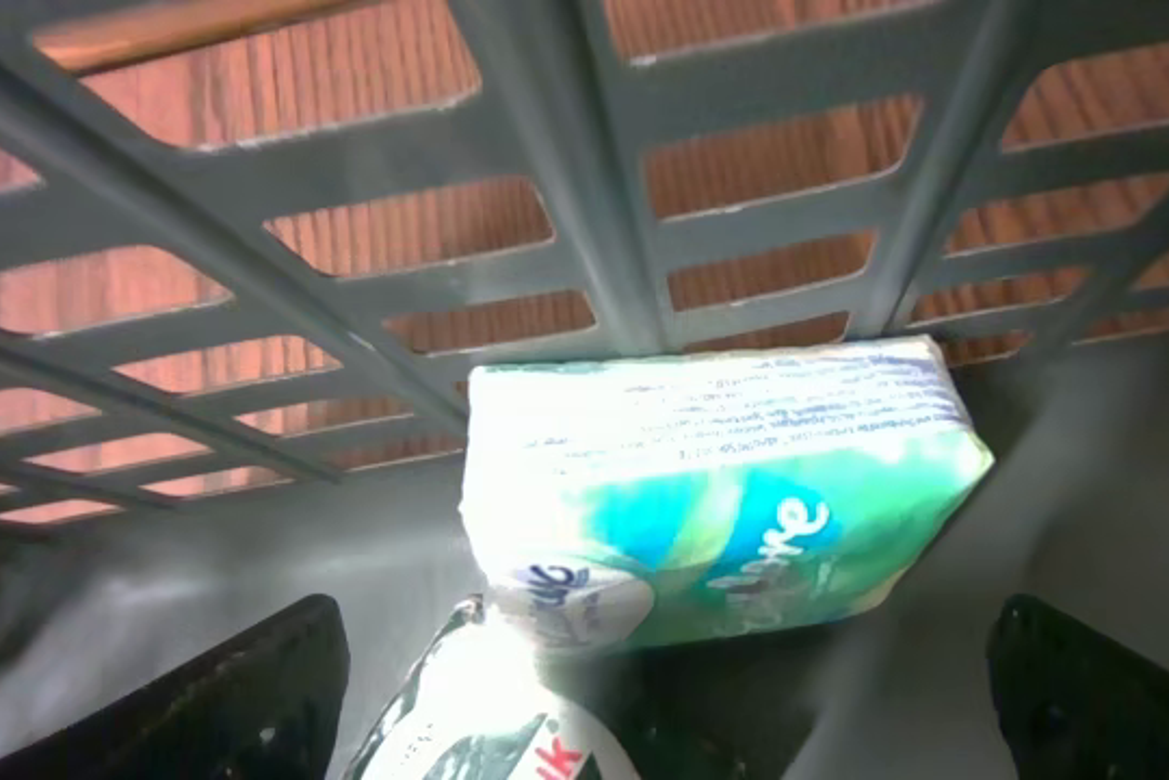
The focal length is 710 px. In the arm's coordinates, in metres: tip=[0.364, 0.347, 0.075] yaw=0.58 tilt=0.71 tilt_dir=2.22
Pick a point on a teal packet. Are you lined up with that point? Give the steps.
Teal packet: at (711, 495)
Going straight down, the gripper lands at: (661, 631)
Gap right in the image ≈ 0.008 m
Gap up in the image ≈ 0.019 m
Image right, in the arm's axes = (cos(yaw), sin(yaw)) = (cos(0.58), sin(0.58)) = (0.836, 0.548)
Image up, in the arm's axes = (-sin(yaw), cos(yaw)) = (-0.548, 0.836)
Move = gap right × image right + gap up × image up = 0.008 × (0.836, 0.548) + 0.019 × (-0.548, 0.836) = (-0.004, 0.020) m
New position = tip + move = (0.364, 0.347) + (-0.004, 0.020) = (0.360, 0.367) m
Length of the move = √((-0.004)² + 0.020²) = 0.02040 m
Lined up (within 0.02 m)? 0.02040 ≥ 0.02, so no
